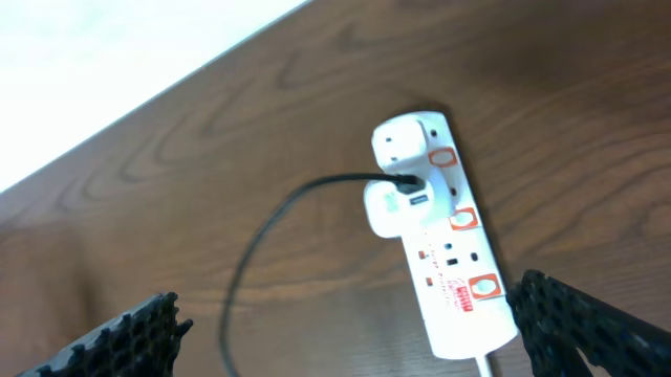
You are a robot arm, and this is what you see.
Comparing how far pixel 610,360 and pixel 462,234 are from the camera, the nearer is pixel 610,360.
Given pixel 603,267 and pixel 160,171, the farther one from the lens is pixel 160,171.
Pixel 84,318 sits 0.536 m from the camera.
